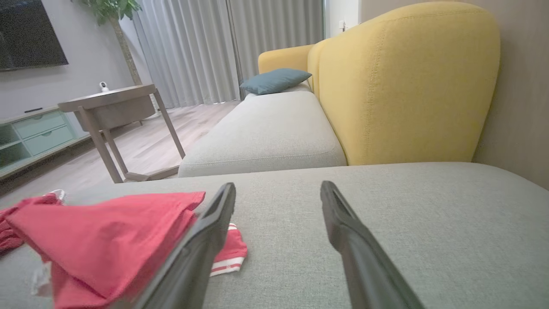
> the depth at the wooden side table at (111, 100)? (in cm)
94.9 centimetres.
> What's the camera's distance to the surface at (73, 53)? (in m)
It's about 2.357 metres away.
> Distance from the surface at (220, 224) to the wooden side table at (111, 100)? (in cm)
Around 118.1 centimetres.
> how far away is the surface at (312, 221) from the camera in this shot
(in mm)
I'd estimate 313 millimetres.
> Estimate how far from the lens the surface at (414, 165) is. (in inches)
18.2 inches from the camera.
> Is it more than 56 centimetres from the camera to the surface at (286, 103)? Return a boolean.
true
